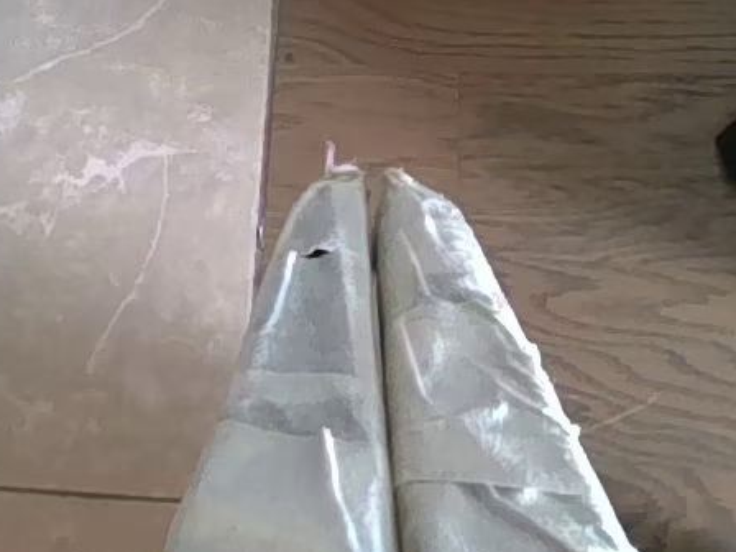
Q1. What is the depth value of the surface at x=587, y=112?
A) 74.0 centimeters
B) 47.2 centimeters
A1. A

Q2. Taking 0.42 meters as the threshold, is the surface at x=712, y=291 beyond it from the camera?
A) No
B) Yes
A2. B

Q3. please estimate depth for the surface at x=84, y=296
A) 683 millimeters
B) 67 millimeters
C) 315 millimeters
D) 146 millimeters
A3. A

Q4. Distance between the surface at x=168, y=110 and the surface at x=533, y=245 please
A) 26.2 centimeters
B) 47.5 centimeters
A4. A

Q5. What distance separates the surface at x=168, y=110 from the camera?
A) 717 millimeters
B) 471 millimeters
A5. A

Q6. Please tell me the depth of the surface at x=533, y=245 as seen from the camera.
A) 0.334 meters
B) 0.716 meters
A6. B

